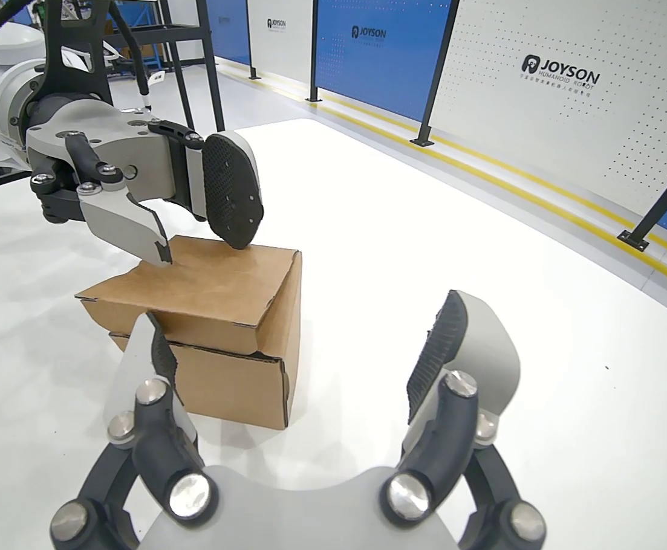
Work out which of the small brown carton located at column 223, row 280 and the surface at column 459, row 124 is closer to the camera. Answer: small brown carton located at column 223, row 280
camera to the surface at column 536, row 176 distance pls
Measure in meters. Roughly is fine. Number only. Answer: 1.97
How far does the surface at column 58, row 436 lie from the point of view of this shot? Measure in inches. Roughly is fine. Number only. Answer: 6
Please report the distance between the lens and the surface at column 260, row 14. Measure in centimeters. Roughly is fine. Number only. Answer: 311
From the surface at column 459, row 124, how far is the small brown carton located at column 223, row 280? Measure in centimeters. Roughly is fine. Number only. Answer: 241
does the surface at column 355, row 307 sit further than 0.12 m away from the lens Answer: yes
